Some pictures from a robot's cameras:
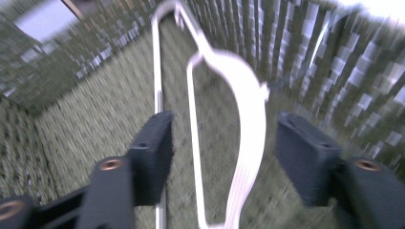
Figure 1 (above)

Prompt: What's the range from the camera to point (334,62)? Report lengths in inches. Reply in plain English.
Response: From the viewpoint of this photo, point (334,62) is 5.6 inches away.

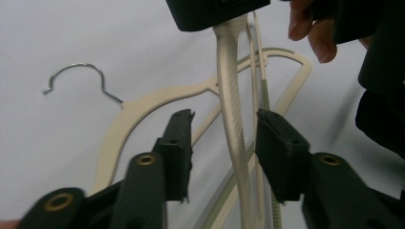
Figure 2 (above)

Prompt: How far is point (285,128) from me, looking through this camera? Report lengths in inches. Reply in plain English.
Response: In camera coordinates, point (285,128) has a depth of 3.3 inches.

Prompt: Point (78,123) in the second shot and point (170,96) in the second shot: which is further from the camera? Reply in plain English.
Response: Of point (78,123) in the second shot and point (170,96) in the second shot, the one with the larger depth is point (170,96) in the second shot.

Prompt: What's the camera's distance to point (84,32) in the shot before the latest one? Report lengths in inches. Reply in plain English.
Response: Point (84,32) in the shot before the latest one lies at roughly 10.4 inches from the camera.

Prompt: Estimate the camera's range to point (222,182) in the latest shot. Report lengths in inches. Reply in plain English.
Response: Measured from the camera, point (222,182) in the latest shot is 6.7 inches away.

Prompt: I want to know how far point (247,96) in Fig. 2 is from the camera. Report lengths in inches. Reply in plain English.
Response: The z-distance from the camera to point (247,96) in Fig. 2 is 9.0 inches.

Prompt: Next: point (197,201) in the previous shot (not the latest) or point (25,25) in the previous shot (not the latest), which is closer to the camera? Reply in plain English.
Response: Comparing point (197,201) in the previous shot (not the latest) and point (25,25) in the previous shot (not the latest), the smaller distance from the camera belongs to point (197,201) in the previous shot (not the latest).

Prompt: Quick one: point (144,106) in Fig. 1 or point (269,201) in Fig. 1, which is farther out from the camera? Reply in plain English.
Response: Seen from the camera, of point (269,201) in Fig. 1 and point (144,106) in Fig. 1 the further one is point (144,106) in Fig. 1.

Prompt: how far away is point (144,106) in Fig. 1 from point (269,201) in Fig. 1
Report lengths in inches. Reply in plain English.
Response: In the real scene, point (269,201) in Fig. 1 and point (144,106) in Fig. 1 are separated by 6.8 inches, point to point.

